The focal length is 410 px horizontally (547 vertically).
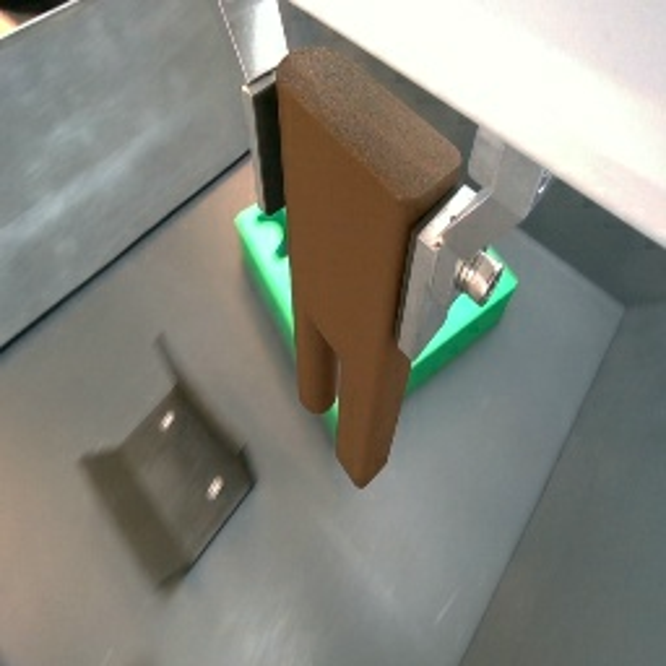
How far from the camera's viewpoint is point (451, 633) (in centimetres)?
34.4

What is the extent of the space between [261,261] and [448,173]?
361mm

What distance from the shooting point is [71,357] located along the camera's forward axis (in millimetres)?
450

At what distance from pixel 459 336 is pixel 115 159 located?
44.3 centimetres

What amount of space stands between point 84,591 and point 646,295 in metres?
0.631

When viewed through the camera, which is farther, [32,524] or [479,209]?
[32,524]

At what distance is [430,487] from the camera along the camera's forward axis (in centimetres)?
39.6

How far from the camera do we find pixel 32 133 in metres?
0.462

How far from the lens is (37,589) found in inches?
13.90

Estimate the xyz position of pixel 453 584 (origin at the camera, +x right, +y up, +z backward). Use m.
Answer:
(0.115, -0.168, -0.360)

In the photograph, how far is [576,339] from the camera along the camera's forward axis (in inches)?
18.55

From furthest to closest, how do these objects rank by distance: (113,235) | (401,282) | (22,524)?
(113,235) > (22,524) > (401,282)

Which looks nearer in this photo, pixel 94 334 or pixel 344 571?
pixel 344 571

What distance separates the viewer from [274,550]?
370mm

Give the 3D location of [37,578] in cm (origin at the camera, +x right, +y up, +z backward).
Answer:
(-25.5, -16.3, -35.6)

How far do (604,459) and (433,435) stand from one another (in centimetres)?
15.4

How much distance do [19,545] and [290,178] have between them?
39.6cm

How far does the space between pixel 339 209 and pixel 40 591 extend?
0.394 meters

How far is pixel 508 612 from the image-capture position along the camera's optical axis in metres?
0.332

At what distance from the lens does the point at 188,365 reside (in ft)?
1.474

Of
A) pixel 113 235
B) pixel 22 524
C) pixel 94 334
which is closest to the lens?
pixel 22 524

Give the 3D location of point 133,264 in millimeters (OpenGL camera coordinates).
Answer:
(-240, 65, -508)

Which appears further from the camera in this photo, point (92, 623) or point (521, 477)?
point (521, 477)
